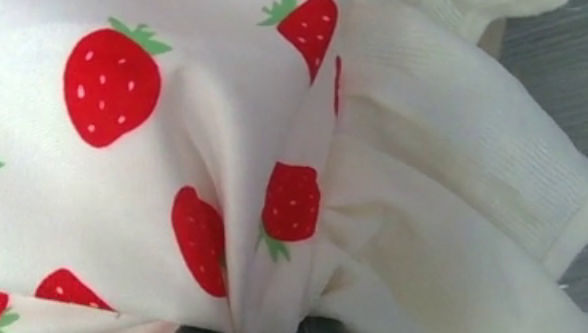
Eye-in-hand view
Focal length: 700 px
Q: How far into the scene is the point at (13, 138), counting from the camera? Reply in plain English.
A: 0.125 m from the camera.
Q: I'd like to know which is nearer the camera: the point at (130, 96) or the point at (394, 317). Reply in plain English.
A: The point at (130, 96), I think.
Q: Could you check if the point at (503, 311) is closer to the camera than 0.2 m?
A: yes
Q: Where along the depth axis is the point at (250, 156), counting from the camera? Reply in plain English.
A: Depth: 0.121 m.
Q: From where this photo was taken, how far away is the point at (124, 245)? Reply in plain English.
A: Looks like 0.123 m.
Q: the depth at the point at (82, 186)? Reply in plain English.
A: That's 0.123 m.
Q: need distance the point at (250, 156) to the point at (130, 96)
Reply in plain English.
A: I'd say 0.023 m.
